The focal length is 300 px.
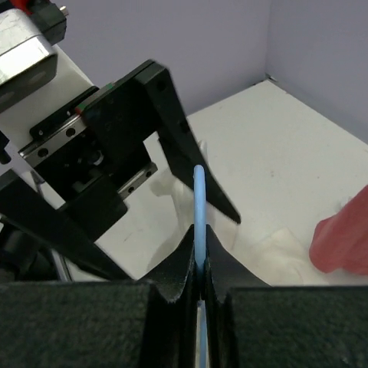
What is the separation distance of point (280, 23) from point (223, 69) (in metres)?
0.194

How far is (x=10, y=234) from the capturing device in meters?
0.467

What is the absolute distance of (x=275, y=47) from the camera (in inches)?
34.07

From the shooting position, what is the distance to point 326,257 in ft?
1.403

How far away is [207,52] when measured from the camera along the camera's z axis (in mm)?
807

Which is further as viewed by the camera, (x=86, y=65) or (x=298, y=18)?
(x=298, y=18)

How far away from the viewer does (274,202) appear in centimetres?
61.7

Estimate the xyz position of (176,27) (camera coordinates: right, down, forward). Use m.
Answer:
(-0.017, -0.371, 0.721)

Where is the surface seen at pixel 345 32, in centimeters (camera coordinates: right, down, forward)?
(35.9, -33.6, 64.5)

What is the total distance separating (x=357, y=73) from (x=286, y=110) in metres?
0.193

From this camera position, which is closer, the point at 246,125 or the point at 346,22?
the point at 346,22

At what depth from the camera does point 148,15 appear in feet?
2.208

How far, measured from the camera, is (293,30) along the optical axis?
2.544ft

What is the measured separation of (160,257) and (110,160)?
1.287ft

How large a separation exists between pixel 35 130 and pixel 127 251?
1.454ft

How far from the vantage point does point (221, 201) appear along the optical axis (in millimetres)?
235

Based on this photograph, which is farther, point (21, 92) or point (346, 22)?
point (346, 22)

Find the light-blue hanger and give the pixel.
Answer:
(199, 198)
